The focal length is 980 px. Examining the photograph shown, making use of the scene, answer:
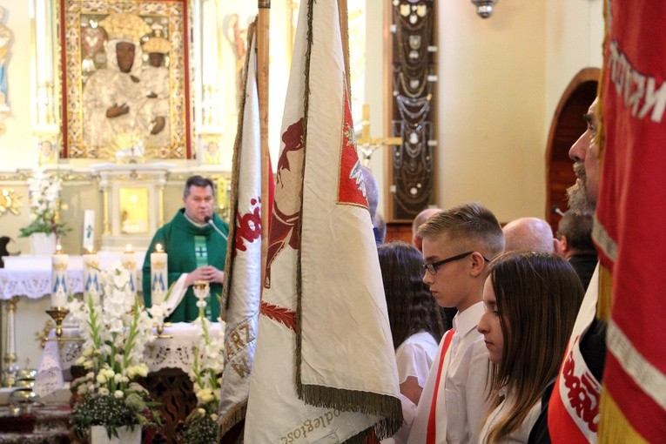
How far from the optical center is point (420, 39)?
8688mm

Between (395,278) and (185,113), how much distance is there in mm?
10255

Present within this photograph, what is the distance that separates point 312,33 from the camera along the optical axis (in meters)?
2.78

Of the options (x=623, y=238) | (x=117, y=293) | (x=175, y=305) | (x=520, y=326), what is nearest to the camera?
(x=623, y=238)

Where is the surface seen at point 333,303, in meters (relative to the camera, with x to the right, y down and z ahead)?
(0.00, 0.21, 2.58)

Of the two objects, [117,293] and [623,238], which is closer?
[623,238]

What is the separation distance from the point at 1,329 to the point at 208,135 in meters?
4.72

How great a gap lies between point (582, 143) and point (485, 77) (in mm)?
7266

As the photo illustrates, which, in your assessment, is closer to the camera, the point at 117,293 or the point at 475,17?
the point at 117,293

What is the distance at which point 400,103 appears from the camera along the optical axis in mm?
8680

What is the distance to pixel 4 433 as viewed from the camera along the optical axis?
639 cm

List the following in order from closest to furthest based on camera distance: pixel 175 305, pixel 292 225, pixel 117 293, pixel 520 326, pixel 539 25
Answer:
pixel 520 326 → pixel 292 225 → pixel 117 293 → pixel 175 305 → pixel 539 25

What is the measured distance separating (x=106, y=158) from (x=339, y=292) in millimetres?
10820

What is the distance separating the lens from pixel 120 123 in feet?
42.8

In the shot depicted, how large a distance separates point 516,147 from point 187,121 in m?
5.72

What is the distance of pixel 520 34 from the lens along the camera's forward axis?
28.3ft

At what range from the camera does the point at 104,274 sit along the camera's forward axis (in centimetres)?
475

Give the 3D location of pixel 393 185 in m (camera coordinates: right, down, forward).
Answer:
(0.54, -0.32, 8.70)

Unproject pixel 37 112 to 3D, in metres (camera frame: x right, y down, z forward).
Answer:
(-3.78, -1.40, 12.51)

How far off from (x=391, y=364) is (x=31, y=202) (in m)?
10.5

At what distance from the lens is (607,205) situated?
111 centimetres

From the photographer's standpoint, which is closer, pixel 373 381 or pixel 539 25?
pixel 373 381

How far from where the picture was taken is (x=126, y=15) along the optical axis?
13141mm
